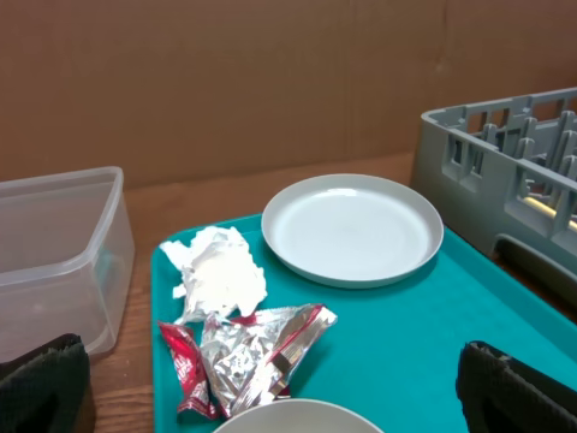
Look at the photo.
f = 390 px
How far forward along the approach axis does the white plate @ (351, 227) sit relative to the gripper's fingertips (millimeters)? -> The white plate @ (351, 227) lies ahead of the gripper tips, along the gripper axis, by 327 mm.
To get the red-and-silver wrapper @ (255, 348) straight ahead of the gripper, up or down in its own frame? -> In the tool frame, pointing straight at the red-and-silver wrapper @ (255, 348) requires the gripper to move down.
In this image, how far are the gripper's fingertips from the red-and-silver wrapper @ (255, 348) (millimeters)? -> From the end effector fingertips to the red-and-silver wrapper @ (255, 348) it is 189 mm.
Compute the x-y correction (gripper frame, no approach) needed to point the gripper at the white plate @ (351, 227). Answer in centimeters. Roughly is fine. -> The alignment correction needed for the white plate @ (351, 227) in the gripper's frame is 9 cm to the right and 13 cm down.
